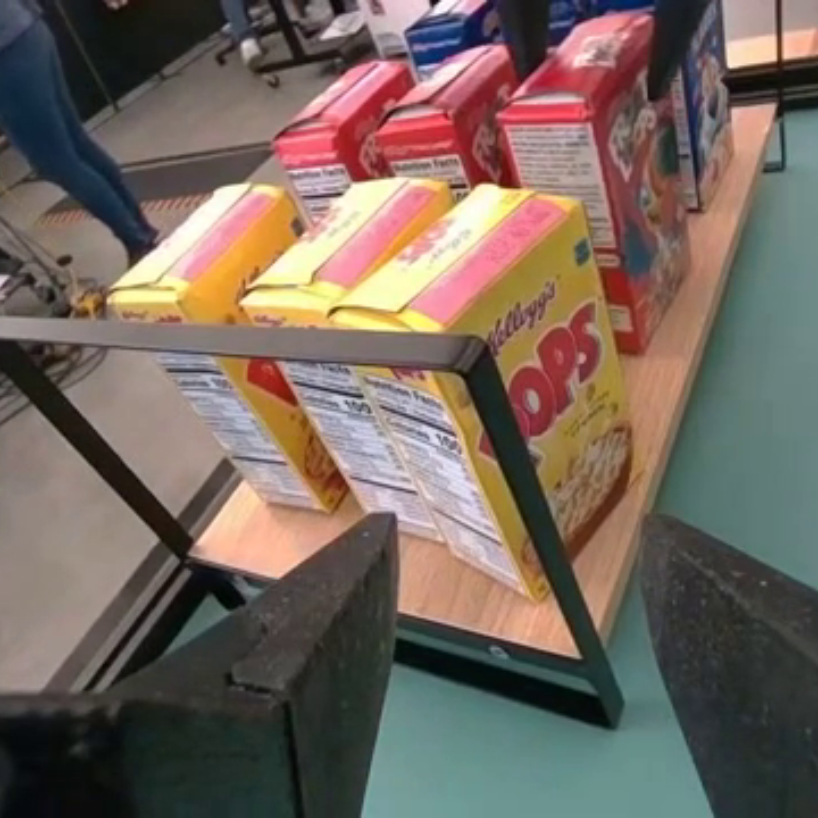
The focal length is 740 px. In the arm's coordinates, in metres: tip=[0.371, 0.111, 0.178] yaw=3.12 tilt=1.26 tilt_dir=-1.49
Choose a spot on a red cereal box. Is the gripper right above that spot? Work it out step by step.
Red cereal box: pixel (439, 139)
Spot straight below the gripper: below the picture
Offset right in the picture ≈ -0.021 m
Offset up in the picture ≈ 0.232 m
Picture right, in the arm's axes = (cos(yaw), sin(yaw)) = (cos(3.12), sin(3.12)) = (-1.000, 0.022)
Picture up, in the arm's axes = (-sin(yaw), cos(yaw)) = (-0.022, -1.000)
Move = offset right * picture right + offset up * picture up = -0.021 * (-1.000, 0.022) + 0.232 * (-0.022, -1.000) = (0.016, -0.232) m
Goal = tip + move = (0.371, 0.111) + (0.016, -0.232) = (0.387, -0.121) m
Distance to move = sqrt(0.016^2 + (-0.232)^2) = 0.233 m
Lined up (within 0.02 m)? 0.233 >= 0.02, so no
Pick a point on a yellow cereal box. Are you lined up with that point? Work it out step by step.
Yellow cereal box: pixel (489, 280)
Spot straight below the gripper: below the picture
Offset right in the picture ≈ -0.004 m
Offset up in the picture ≈ 0.102 m
Picture right, in the arm's axes = (cos(yaw), sin(yaw)) = (cos(3.12), sin(3.12)) = (-1.000, 0.022)
Picture up, in the arm's axes = (-sin(yaw), cos(yaw)) = (-0.022, -1.000)
Move = offset right * picture right + offset up * picture up = -0.004 * (-1.000, 0.022) + 0.102 * (-0.022, -1.000) = (0.002, -0.102) m
Goal = tip + move = (0.371, 0.111) + (0.002, -0.102) = (0.373, 0.009) m
Distance to move = sqrt(0.002^2 + (-0.102)^2) = 0.102 m
Lined up (within 0.02 m)? 0.102 >= 0.02, so no
